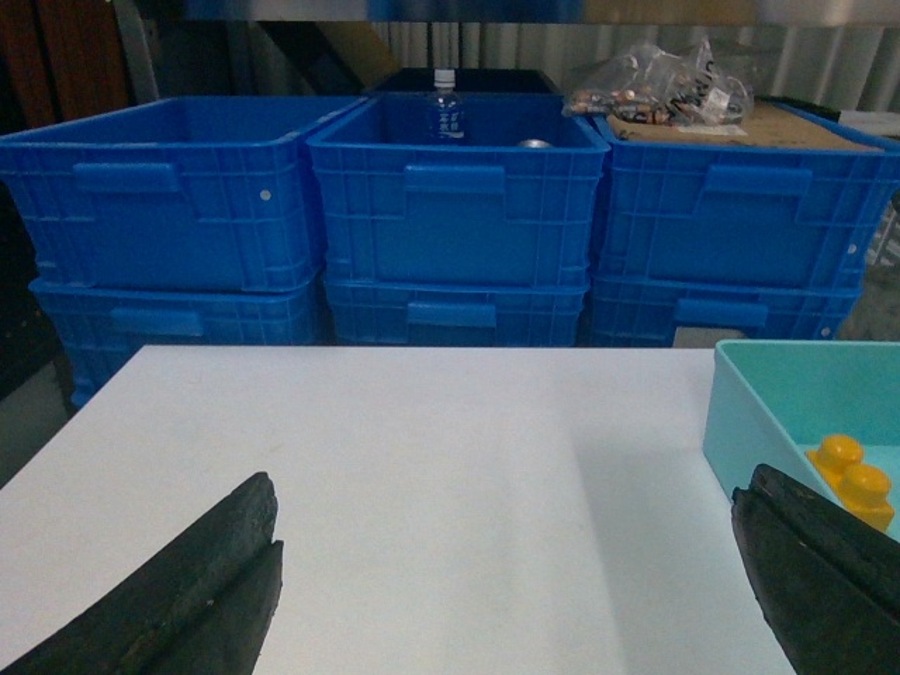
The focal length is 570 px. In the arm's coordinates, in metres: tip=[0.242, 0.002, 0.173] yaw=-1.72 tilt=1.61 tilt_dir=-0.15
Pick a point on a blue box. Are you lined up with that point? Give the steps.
Blue box: at (746, 408)
Going straight down, the gripper lands: below the picture
Gap right in the picture ~ 0.190 m
Gap up in the picture ~ 0.250 m
Picture right, in the arm's axes = (cos(yaw), sin(yaw)) = (cos(-1.72), sin(-1.72)) = (-0.149, -0.989)
Picture up, in the arm's axes = (-sin(yaw), cos(yaw)) = (0.989, -0.149)
Move = gap right * picture right + gap up * picture up = 0.190 * (-0.149, -0.989) + 0.250 * (0.989, -0.149) = (0.219, -0.225) m
Target = tip + move = (0.242, 0.002) + (0.219, -0.225) = (0.461, -0.223) m
Distance to move = sqrt(0.219**2 + (-0.225)**2) = 0.314 m
Lined up (within 0.02 m)? 0.314 >= 0.02, so no
